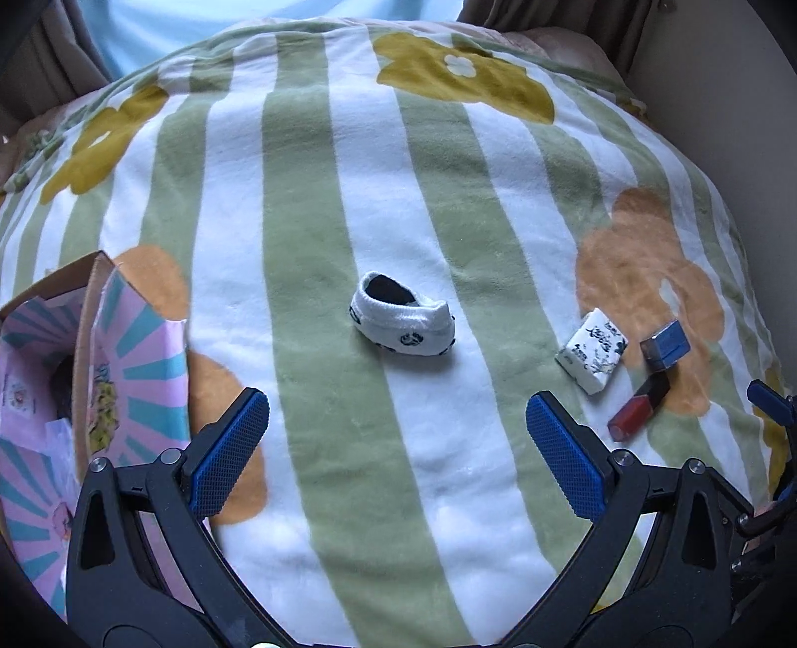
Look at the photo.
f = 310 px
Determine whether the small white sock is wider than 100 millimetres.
no
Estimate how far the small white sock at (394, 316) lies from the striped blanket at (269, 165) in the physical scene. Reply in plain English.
~194 millimetres
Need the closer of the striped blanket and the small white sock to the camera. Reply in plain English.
The small white sock is closer.
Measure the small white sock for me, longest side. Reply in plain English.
around 68 millimetres
